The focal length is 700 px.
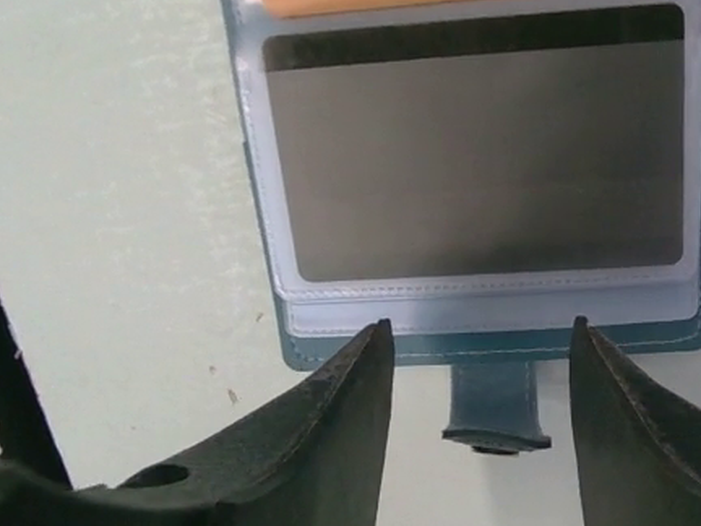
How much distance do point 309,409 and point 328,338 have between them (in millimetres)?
71

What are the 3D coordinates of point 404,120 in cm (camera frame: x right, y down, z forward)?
(1.2, -3.0, 14.7)

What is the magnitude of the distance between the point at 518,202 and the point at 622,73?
1.33 inches

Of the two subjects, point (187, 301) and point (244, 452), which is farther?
point (187, 301)

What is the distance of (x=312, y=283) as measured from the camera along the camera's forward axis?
16.4cm

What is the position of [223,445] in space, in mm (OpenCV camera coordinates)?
(-15, 22, 88)

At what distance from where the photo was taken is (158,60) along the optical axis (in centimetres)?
17.0

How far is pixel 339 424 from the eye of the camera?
93mm

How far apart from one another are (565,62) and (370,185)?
0.05 m

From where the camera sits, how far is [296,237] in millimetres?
162

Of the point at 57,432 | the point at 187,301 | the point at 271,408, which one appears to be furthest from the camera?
the point at 57,432

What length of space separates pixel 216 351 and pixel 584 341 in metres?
0.10

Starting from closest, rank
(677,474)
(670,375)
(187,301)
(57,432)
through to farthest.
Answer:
(677,474) < (670,375) < (187,301) < (57,432)

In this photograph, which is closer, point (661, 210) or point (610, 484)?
point (610, 484)

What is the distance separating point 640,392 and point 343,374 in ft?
0.15

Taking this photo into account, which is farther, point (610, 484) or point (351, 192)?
point (351, 192)

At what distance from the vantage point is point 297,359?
179 mm

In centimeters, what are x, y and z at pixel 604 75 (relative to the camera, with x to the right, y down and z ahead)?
(5.1, -3.8, 13.3)

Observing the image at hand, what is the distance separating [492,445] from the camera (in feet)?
0.45

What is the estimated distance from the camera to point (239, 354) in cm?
18.9

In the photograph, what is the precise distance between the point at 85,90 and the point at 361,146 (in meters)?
0.07

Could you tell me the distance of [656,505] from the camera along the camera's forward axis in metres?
0.07

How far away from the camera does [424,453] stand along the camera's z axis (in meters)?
0.18
